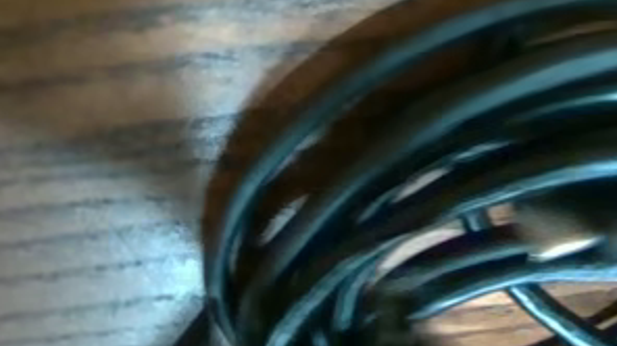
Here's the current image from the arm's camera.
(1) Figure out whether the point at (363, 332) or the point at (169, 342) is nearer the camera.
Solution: Should be the point at (363, 332).
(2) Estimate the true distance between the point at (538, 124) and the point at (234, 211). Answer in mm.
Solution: Roughly 43 mm in a straight line.
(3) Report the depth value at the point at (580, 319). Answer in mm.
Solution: 112 mm or so.
